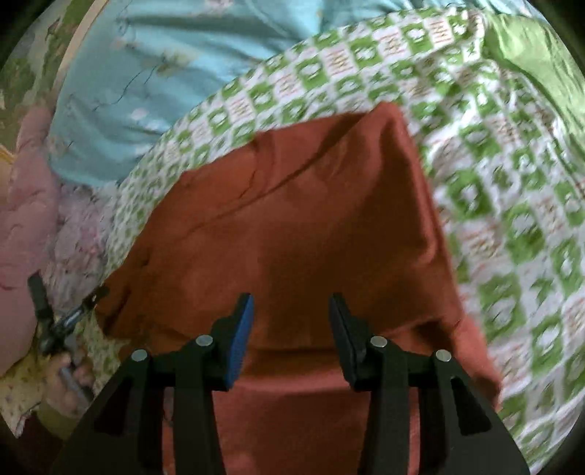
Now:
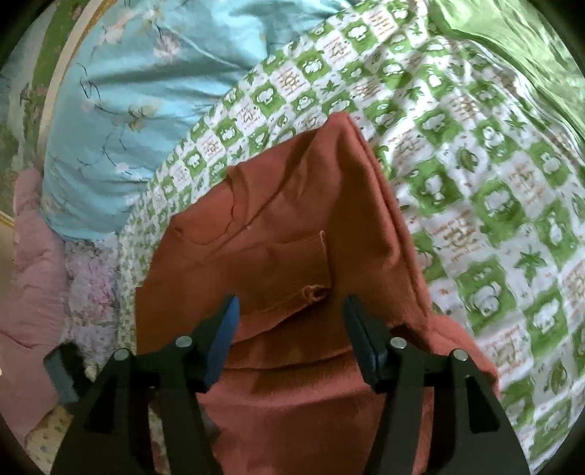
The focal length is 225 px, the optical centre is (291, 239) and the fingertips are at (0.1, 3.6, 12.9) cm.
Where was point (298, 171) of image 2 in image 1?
[334, 151]
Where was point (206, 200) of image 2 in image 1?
[225, 162]
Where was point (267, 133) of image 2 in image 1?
[305, 106]
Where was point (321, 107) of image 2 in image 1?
[367, 94]
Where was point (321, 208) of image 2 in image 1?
[355, 192]
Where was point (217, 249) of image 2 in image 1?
[228, 213]
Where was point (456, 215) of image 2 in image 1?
[486, 227]
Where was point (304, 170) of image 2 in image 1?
[342, 151]
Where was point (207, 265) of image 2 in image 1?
[215, 229]
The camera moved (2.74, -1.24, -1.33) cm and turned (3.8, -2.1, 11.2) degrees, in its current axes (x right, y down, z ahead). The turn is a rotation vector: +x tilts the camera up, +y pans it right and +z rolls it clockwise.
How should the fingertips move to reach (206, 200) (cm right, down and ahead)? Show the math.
Match in image 1: (225, 162)
Lens distortion: small
With the camera's turn undone = (225, 162) rotated by (-3.8, 2.1, -11.2) degrees = (223, 192)
Parallax in x = 223 - 206 = 17 px
Pixels from centre = 223 - 291 = -68 px
Depth = (focal length * move right - pixels from centre * move ahead) / parallax = (225 * 2.74 - (-68) * (-1.33)) / 17 = (616.5 - 90.44) / 17 = 526.06 / 17 = 30.9 cm
Right of the camera: about -12.4 cm
Down from the camera: about -5.7 cm
From the fingertips = (right, down, depth) - fingertips = (-12.4, -5.7, 30.9) - (0.1, 3.6, 12.9) = (-12.5, -9.3, 18.0) cm
Would the fingertips close on that exact spot? no
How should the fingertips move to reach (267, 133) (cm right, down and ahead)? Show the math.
Match in image 1: (305, 106)
Lens distortion: significant, but it mostly cancels in the depth
With the camera's turn undone = (305, 106) rotated by (-3.8, 2.1, -11.2) degrees = (289, 124)
Parallax in x = 289 - 267 = 22 px
Pixels from centre = 289 - 291 = -2 px
Depth = (focal length * move right - pixels from centre * move ahead) / parallax = (225 * 2.74 - (-2) * (-1.33)) / 22 = (616.5 - 2.66) / 22 = 613.84 / 22 = 27.9 cm
Right of the camera: about -3.2 cm
Down from the camera: about -14.5 cm
From the fingertips = (right, down, depth) - fingertips = (-3.2, -14.5, 27.9) - (0.1, 3.6, 12.9) = (-3.3, -18.1, 15.0) cm
Would the fingertips close on that exact spot? no
